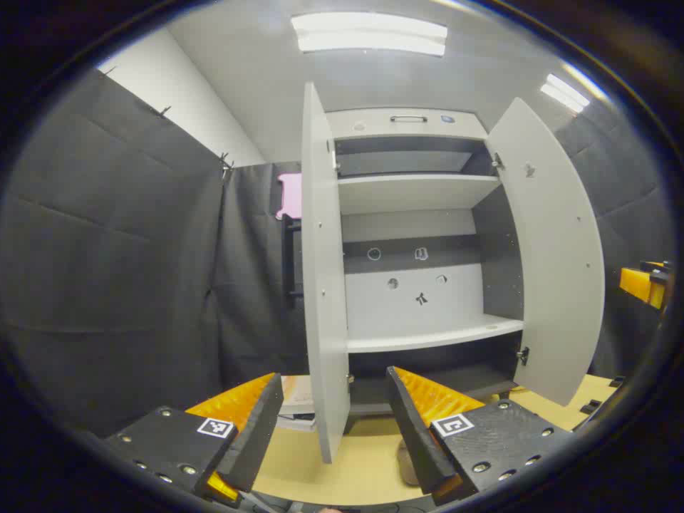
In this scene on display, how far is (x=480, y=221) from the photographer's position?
2.501 feet

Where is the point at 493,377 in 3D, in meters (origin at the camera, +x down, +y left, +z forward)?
(0.419, -0.479, 0.493)

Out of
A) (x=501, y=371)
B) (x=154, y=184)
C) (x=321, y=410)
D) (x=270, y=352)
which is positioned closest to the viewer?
(x=321, y=410)

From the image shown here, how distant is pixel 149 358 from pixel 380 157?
4.084ft

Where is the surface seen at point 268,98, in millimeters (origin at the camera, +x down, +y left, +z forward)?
(-2141, 819, 1985)

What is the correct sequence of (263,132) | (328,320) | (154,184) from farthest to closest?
1. (263,132)
2. (154,184)
3. (328,320)

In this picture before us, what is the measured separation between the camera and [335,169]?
560mm

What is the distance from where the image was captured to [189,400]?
646 mm

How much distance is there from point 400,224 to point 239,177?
109.7 centimetres

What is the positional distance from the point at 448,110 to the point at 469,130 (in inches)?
5.08

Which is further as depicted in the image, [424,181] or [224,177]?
[224,177]

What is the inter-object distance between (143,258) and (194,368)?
0.604 metres

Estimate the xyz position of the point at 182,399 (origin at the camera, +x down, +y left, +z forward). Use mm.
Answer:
(712, 682, 617)

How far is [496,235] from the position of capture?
2.132ft

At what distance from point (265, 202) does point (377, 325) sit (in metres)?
0.996

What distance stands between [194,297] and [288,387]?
2.145 feet

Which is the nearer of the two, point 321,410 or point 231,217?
point 321,410

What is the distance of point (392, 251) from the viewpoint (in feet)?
2.746

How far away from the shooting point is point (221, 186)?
4.170 ft

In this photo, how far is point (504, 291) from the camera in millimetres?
604

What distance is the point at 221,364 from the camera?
96.6 centimetres

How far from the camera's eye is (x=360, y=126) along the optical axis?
616 mm

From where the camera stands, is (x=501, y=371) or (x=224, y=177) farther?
(x=224, y=177)
